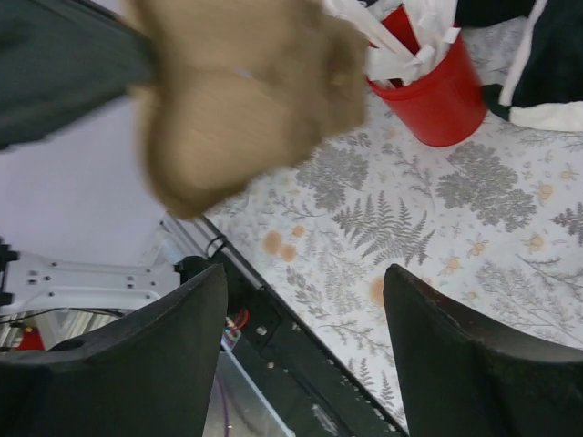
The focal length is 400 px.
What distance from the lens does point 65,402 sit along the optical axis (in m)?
0.053

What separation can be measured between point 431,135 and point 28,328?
1.255 m

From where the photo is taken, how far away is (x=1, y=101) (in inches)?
4.82

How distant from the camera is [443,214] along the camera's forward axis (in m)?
0.497

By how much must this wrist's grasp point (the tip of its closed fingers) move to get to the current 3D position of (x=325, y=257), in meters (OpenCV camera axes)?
(0.047, 0.038, 0.442)

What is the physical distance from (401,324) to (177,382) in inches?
2.63

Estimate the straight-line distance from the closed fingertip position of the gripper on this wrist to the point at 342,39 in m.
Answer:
0.094

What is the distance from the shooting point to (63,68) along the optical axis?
0.381 feet

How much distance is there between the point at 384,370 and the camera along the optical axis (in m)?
0.497

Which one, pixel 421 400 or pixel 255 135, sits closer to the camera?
pixel 421 400

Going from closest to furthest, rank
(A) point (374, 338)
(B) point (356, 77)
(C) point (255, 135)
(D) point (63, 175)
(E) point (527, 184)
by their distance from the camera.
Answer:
(C) point (255, 135) < (B) point (356, 77) < (E) point (527, 184) < (A) point (374, 338) < (D) point (63, 175)

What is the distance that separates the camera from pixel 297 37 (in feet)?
0.408

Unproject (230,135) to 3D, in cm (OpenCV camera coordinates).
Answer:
(-2.0, -2.7, 12.8)

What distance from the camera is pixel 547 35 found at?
0.368m

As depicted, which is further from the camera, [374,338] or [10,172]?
[10,172]

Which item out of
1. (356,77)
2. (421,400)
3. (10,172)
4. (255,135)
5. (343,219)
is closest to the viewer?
(421,400)

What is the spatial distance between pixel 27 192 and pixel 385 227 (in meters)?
0.587

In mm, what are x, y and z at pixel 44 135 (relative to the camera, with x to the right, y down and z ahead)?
(-91, -31, 148)

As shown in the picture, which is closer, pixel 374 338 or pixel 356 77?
pixel 356 77

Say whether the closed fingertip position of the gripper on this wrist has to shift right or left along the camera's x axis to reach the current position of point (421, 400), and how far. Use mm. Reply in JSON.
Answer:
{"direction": "right", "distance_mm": 29}

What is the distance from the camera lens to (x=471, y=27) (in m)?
0.530

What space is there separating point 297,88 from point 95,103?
0.062 meters

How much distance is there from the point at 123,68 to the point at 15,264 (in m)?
0.405

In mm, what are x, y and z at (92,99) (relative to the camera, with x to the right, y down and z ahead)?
(-59, -35, 118)

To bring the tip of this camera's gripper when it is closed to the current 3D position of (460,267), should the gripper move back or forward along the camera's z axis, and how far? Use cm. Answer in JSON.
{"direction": "forward", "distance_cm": 32.0}

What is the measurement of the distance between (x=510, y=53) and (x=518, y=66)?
0.325ft

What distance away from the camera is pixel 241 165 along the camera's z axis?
133mm
